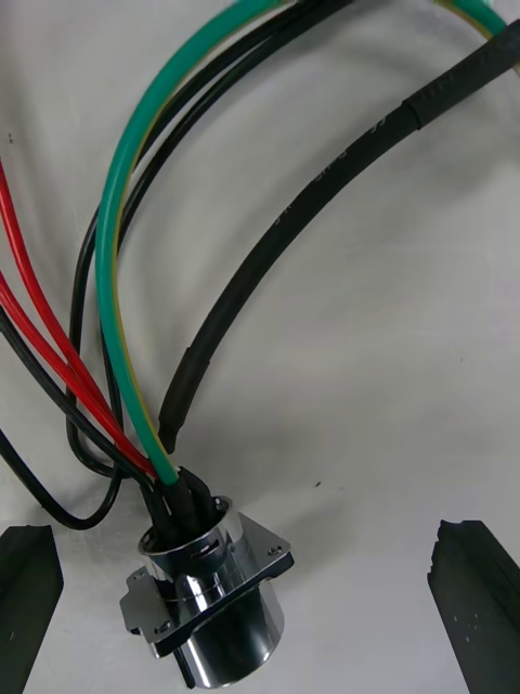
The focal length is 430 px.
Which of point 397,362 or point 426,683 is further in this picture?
point 426,683

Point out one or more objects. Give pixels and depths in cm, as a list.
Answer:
- socket [222, 629]: 8.1 cm

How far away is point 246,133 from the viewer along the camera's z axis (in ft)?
0.258

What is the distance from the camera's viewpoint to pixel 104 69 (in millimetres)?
71

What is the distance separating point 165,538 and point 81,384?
3.6 cm

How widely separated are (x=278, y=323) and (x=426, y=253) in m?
0.036

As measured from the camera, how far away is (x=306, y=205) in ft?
0.252

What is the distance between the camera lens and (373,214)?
0.287 feet

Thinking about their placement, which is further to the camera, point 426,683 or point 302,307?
point 426,683

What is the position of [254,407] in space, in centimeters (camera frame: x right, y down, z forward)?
(-0.1, 1.4, 9.7)

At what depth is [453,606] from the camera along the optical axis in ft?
0.308

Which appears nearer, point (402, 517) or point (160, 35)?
point (160, 35)

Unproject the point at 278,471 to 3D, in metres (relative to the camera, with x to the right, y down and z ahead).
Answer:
(0.006, 0.031, 0.104)

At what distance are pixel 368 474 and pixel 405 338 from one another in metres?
0.037

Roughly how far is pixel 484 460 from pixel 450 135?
84 millimetres

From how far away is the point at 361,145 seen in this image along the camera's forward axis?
0.247 ft

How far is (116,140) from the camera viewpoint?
0.075 meters

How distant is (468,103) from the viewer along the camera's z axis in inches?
3.31
